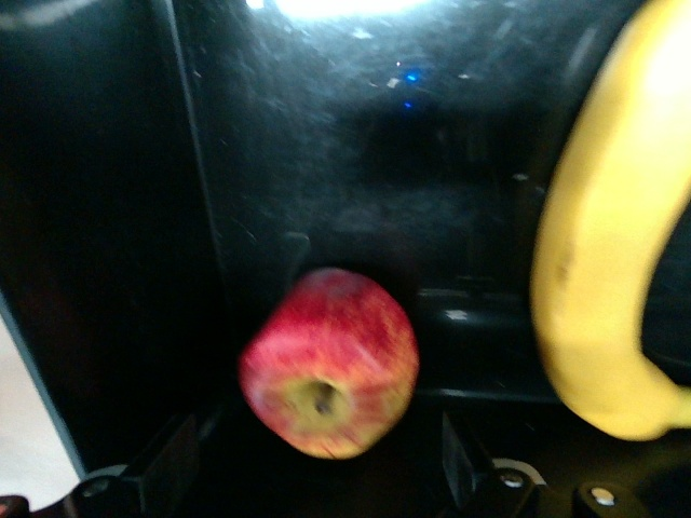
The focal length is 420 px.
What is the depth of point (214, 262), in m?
0.205
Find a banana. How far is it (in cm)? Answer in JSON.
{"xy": [618, 196], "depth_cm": 13.5}
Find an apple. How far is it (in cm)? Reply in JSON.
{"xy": [327, 372], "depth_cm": 14.9}
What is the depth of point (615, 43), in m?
0.145
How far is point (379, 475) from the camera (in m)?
0.183
